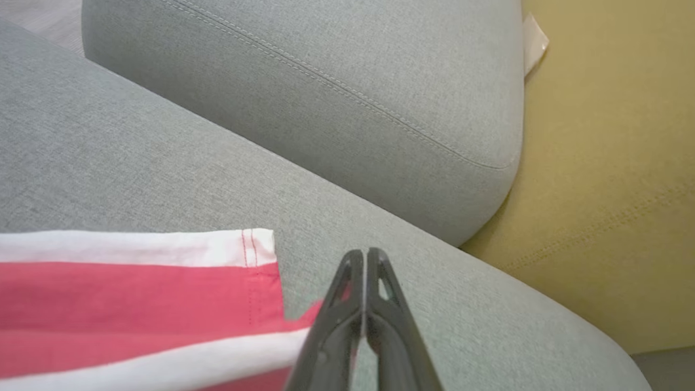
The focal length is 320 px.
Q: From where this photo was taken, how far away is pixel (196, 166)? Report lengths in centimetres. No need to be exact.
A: 22 cm
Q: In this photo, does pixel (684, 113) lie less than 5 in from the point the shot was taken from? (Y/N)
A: N
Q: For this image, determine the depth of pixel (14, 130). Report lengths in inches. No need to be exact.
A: 7 in
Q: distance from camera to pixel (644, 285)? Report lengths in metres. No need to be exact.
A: 0.32 m
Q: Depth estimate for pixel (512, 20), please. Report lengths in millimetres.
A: 642 mm
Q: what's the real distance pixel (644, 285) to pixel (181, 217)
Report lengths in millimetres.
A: 443 mm
